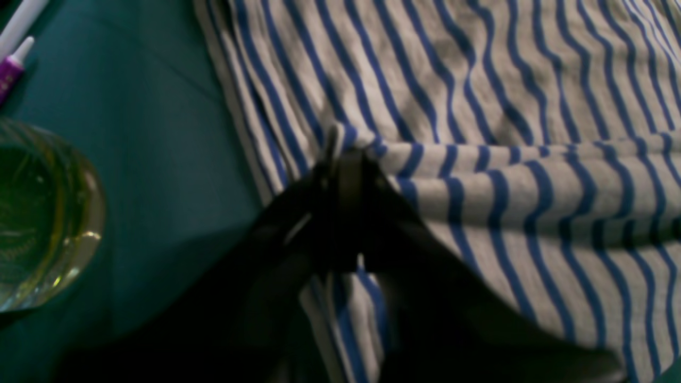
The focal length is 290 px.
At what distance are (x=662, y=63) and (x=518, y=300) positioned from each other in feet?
0.563

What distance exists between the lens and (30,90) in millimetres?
165

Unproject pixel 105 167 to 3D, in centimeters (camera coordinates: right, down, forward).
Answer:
(-13.5, -1.5, 16.1)

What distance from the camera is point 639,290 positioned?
0.507 ft

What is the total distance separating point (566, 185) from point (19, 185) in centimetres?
28.8

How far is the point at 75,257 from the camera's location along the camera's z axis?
15.1 cm

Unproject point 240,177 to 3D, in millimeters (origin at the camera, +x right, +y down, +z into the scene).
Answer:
(-59, -10, 163)

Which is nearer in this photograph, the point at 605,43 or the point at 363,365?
the point at 363,365

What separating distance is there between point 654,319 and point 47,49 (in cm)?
38.0

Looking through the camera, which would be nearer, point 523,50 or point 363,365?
point 363,365

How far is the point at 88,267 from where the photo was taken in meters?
0.156

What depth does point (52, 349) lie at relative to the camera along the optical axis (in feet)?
0.496

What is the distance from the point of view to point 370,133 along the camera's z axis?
0.161 m

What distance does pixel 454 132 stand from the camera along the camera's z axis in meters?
0.164

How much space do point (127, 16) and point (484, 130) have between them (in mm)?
224

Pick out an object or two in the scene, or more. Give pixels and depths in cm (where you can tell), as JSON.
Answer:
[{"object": "clear round glass vessel", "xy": [43, 217]}, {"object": "purple-and-white marker", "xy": [13, 66], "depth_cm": 16.1}]

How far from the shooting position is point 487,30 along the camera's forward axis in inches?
6.82
